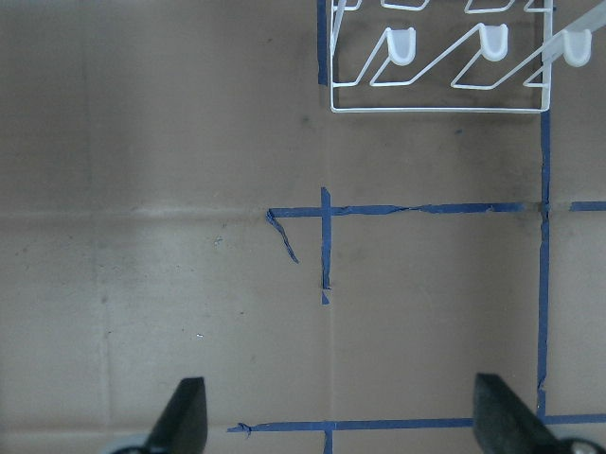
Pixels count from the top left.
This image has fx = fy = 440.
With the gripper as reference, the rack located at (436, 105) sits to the right.
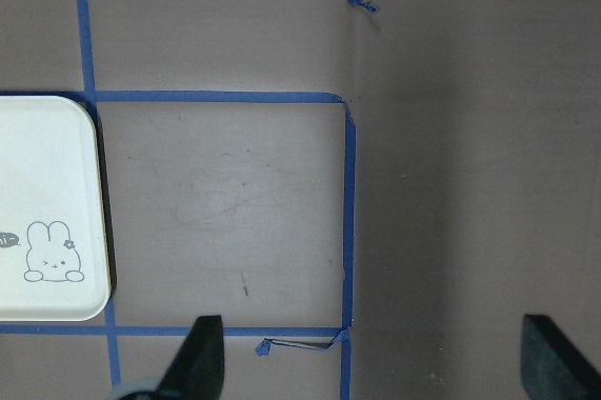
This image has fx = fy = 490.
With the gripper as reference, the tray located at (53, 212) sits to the left.
